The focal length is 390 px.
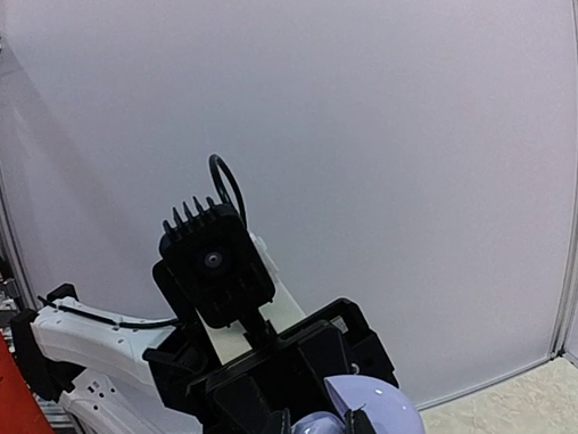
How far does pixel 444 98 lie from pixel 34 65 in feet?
1.991

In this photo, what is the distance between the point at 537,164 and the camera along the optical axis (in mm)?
598

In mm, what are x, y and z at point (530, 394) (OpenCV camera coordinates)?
(471, 348, 602)

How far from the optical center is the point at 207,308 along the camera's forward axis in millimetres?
159

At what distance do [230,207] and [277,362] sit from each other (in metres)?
0.073

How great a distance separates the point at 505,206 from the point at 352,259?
296 millimetres

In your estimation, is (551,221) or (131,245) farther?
(551,221)

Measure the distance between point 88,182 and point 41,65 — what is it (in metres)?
0.186

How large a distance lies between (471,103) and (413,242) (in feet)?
0.798

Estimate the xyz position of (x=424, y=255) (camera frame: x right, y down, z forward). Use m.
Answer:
(0.222, 0.063, 0.607)

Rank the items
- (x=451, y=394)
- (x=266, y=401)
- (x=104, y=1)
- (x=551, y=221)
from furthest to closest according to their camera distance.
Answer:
(x=451, y=394)
(x=551, y=221)
(x=104, y=1)
(x=266, y=401)

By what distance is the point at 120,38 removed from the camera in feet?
1.492

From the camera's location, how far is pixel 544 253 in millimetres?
653

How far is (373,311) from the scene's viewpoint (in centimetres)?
61.9

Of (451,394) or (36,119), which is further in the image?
(451,394)

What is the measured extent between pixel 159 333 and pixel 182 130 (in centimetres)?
28.2

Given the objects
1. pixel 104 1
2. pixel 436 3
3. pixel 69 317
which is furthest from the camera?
pixel 436 3

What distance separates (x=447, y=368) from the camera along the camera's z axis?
683 millimetres

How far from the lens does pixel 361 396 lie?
98 mm

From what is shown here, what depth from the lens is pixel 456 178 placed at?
580mm

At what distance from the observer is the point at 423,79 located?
20.84 inches

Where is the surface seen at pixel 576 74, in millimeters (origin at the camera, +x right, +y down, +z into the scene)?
(543, -278, 564)

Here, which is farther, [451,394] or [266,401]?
[451,394]
